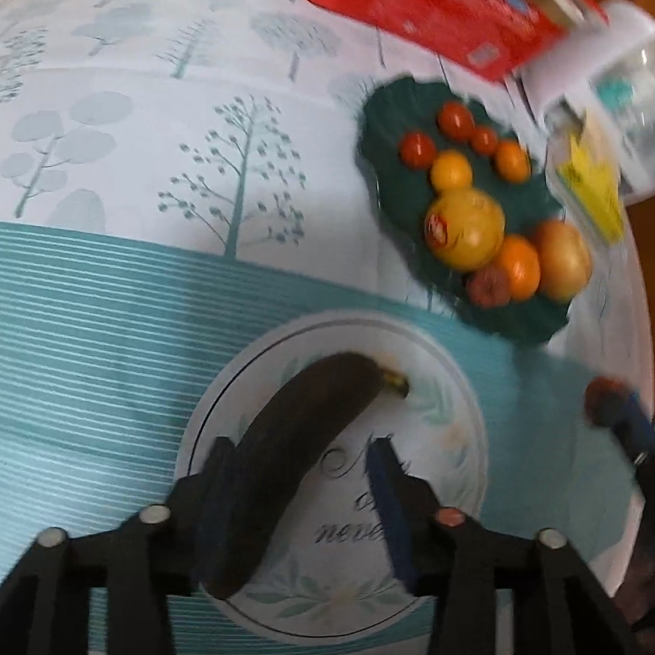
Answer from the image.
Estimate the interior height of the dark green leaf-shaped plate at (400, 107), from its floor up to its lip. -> 2 centimetres
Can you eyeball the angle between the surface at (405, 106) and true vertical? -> 62°
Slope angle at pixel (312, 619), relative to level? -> 0°
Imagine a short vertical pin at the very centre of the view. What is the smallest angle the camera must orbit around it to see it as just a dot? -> 26°
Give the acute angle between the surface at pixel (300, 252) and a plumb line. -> 90°
